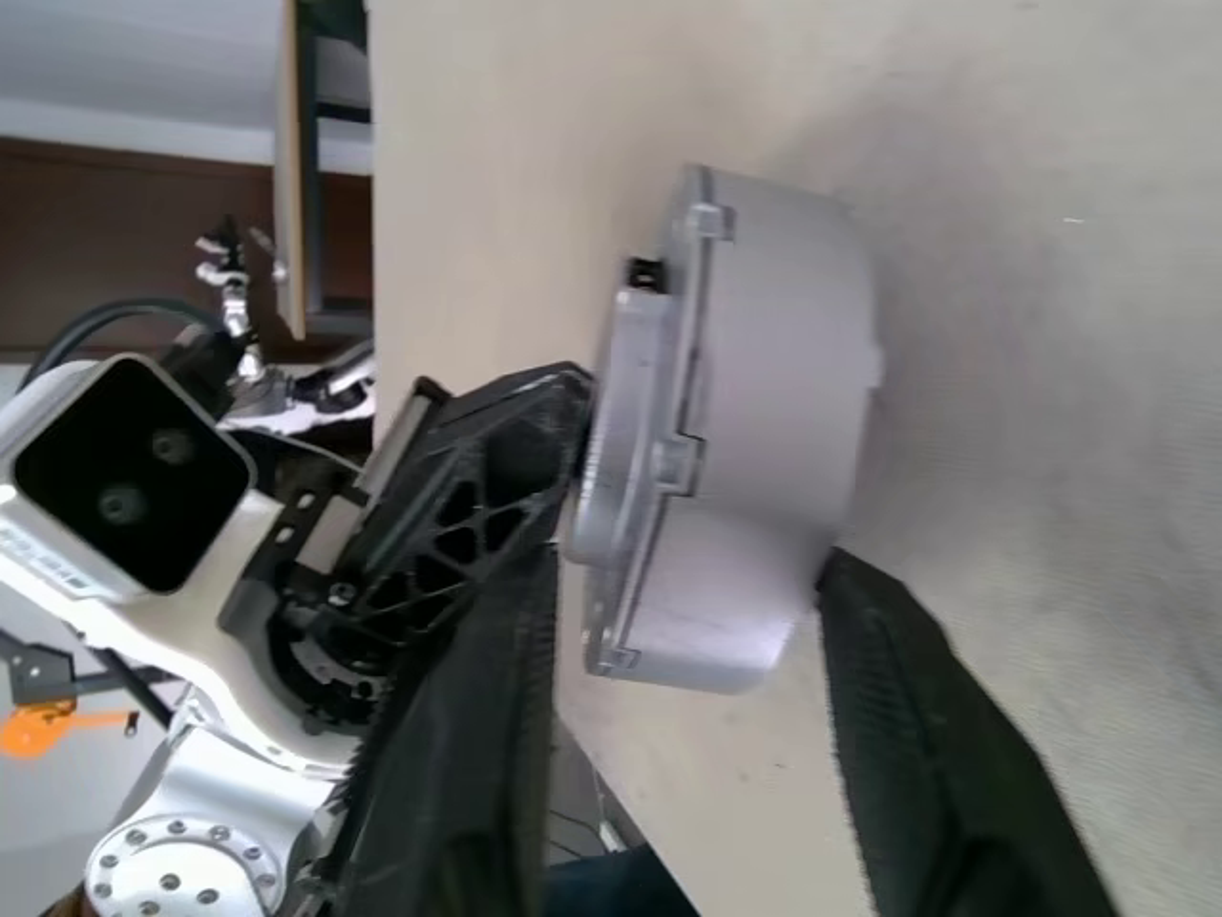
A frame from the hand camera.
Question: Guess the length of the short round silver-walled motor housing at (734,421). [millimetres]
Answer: 65 mm

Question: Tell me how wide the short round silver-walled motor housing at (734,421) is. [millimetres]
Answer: 30 mm

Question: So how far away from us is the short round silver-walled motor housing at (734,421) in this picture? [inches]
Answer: 3.3 in

